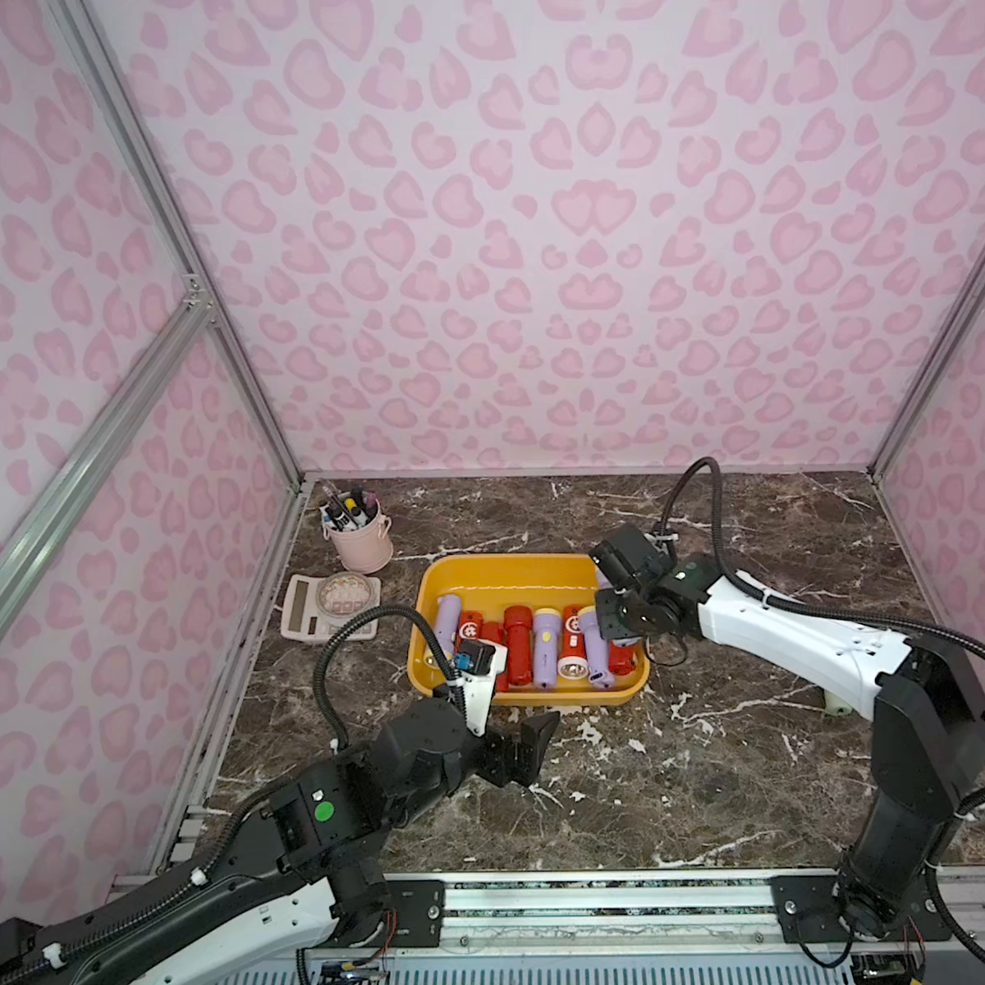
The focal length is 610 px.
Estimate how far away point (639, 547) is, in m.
0.685
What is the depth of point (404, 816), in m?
0.554
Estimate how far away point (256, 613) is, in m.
1.074
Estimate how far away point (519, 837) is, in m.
0.808
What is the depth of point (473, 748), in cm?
61.7
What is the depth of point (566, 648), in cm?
94.7
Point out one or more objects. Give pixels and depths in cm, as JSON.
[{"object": "pink pen cup", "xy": [364, 549], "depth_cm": 105.5}]
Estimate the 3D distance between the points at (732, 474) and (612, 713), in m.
0.565
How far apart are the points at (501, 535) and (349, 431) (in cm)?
36.5
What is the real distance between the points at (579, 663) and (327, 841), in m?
0.482
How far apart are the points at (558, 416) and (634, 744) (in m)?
0.607
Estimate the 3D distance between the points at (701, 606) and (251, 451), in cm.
90.8
